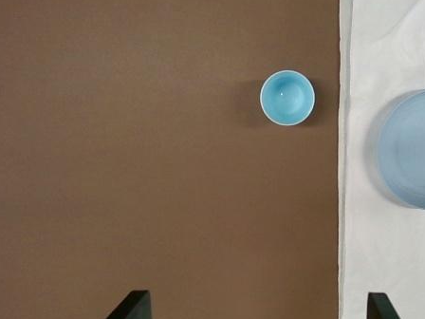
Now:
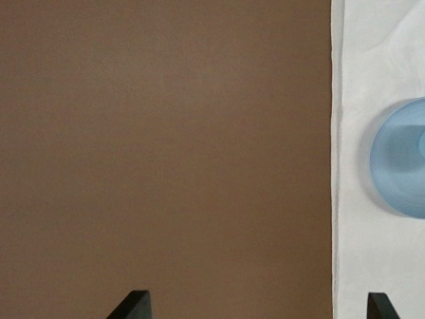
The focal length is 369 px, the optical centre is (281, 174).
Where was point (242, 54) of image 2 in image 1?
[250, 44]
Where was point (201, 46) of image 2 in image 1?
[208, 35]
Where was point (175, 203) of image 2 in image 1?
[182, 195]
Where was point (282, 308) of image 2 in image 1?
[288, 299]
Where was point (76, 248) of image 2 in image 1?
[80, 240]
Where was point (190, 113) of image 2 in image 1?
[197, 103]
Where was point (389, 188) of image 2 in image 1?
[396, 179]
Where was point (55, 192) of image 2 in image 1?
[59, 183]
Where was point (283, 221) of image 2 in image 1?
[290, 212]
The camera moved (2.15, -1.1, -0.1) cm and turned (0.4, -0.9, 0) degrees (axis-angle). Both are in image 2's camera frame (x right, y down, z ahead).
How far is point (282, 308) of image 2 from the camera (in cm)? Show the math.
Match in image 1: (288, 299)
Lens distortion: small
Corrected for the turn = (288, 299) rotated by (-0.4, 0.9, 0) degrees = (294, 302)
Disparity in x = 294 − 282 = 12 px
Pixels from centre = 294 − 281 = 13 px
Depth = (focal length × move right − pixels from centre × move ahead) / disparity = (369 × 2.15 − 13 × (-0.1)) / 12 = (793.35 − (-1.3)) / 12 = 794.65 / 12 = 66.2 cm
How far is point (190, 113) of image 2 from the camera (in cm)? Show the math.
Match in image 1: (197, 103)
Lens distortion: small
Corrected for the turn = (197, 103) rotated by (-0.4, 0.9, 0) degrees = (203, 106)
Disparity in x = 203 − 190 = 13 px
Pixels from centre = 203 − 281 = -78 px
Depth = (focal length × move right − pixels from centre × move ahead) / disparity = (369 × 2.15 − (-78) × (-0.1)) / 13 = (793.35 − 7.8) / 13 = 785.55 / 13 = 60.4 cm
